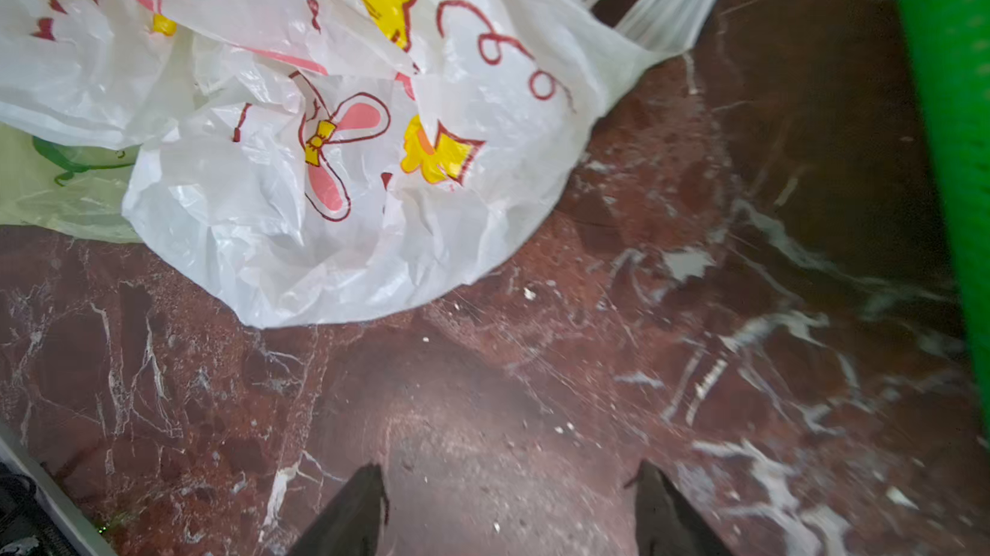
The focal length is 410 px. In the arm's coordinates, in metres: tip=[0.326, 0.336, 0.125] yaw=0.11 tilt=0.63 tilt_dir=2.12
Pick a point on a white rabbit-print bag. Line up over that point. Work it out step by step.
White rabbit-print bag: at (352, 59)
Spot straight below the gripper: (574, 385)
Gap right in the image ~ -0.088 m
Gap up in the image ~ 0.139 m
Image right, in the arm's axes = (cos(yaw), sin(yaw)) = (cos(0.11), sin(0.11)) = (0.994, 0.110)
Image up, in the arm's axes = (-sin(yaw), cos(yaw)) = (-0.110, 0.994)
Move = gap right * image right + gap up * image up = -0.088 * (0.994, 0.110) + 0.139 * (-0.110, 0.994) = (-0.103, 0.128) m
Target = tip + move = (0.326, 0.336) + (-0.103, 0.128) = (0.223, 0.464) m
Length of the move = sqrt((-0.103)**2 + 0.128**2) = 0.164 m
Lined up already (within 0.02 m)? 0.164 >= 0.02, so no
